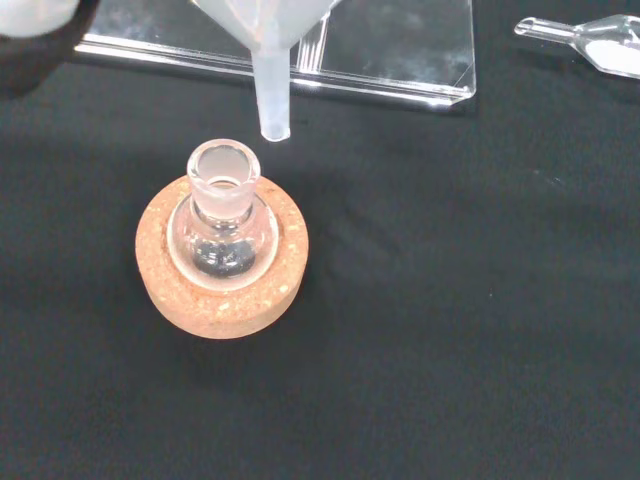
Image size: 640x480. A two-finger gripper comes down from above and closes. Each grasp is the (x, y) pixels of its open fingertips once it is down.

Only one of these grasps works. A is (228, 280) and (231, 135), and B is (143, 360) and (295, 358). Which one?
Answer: A

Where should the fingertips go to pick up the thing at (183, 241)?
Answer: [[138, 208], [305, 213]]

